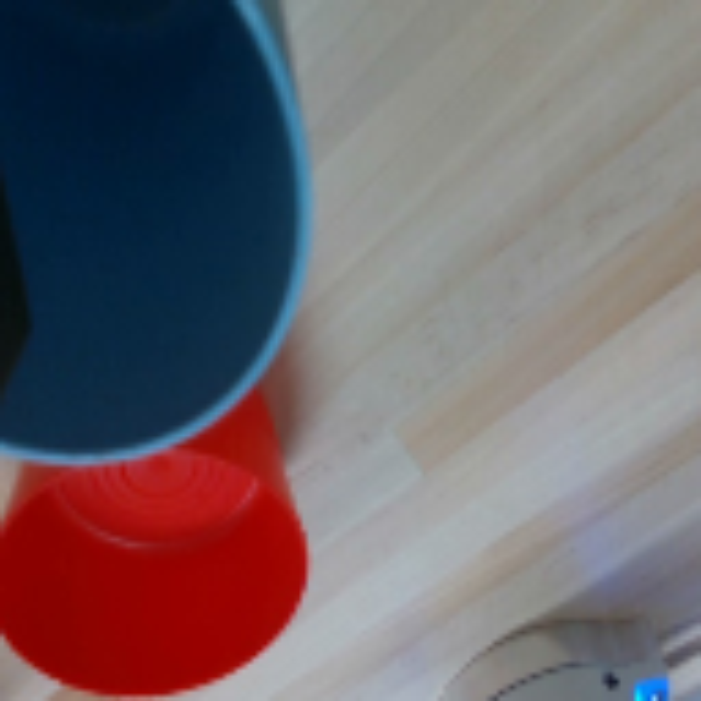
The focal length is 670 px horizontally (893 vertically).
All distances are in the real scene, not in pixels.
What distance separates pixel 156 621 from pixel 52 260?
0.18 metres

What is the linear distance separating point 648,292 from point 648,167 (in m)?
0.05

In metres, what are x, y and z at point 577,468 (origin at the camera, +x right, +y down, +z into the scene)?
(0.115, 0.046, 0.346)

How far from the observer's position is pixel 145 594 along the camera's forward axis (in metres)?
0.29

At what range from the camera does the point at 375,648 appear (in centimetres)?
40.5

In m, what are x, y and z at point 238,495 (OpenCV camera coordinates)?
(-0.049, 0.048, 0.296)

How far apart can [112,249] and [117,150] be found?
27 millimetres

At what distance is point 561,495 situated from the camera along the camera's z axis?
35.6 cm

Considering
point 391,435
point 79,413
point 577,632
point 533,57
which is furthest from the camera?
point 577,632

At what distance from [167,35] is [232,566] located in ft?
0.57

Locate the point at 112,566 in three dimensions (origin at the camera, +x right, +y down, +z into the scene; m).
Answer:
(-0.102, 0.070, 0.292)

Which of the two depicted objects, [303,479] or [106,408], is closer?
[106,408]

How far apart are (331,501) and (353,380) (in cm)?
6.1

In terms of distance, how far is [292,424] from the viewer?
0.951 feet

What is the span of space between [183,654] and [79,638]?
0.04m

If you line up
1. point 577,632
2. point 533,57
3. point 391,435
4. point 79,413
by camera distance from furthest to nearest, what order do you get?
point 577,632 → point 391,435 → point 533,57 → point 79,413

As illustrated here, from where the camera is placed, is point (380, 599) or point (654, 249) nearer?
point (654, 249)

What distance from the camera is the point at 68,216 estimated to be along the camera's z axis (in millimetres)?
148

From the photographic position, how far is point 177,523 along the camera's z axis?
0.30 meters

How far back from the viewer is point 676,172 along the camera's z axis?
0.829ft

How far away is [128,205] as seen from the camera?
15.5 cm

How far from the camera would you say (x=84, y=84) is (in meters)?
0.17
